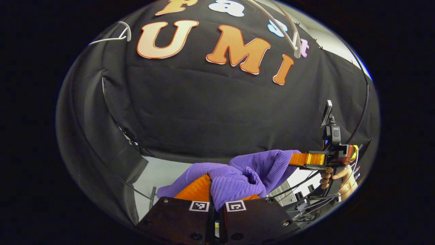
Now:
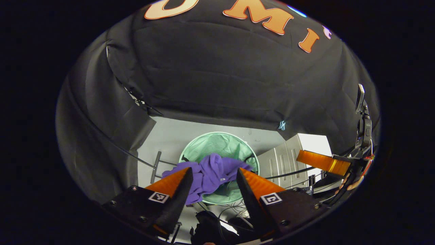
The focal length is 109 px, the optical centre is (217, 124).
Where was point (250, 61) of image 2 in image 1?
[230, 106]
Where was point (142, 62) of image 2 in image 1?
[137, 104]
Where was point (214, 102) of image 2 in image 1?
[201, 145]
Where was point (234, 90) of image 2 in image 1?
[218, 133]
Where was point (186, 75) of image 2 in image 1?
[176, 122]
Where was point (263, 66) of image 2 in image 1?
[242, 109]
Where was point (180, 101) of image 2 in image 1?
[170, 144]
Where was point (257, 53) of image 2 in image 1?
[235, 98]
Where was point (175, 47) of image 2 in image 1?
[166, 95]
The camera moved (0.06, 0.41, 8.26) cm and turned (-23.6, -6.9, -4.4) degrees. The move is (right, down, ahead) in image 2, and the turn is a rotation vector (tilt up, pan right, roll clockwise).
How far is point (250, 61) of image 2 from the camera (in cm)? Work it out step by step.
Same point in image 1: (230, 106)
Lens distortion: too large to triangulate
Depth: about 43.5 cm
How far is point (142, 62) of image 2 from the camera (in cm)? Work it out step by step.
Same point in image 1: (137, 104)
Lens distortion: too large to triangulate
Depth: about 37.9 cm
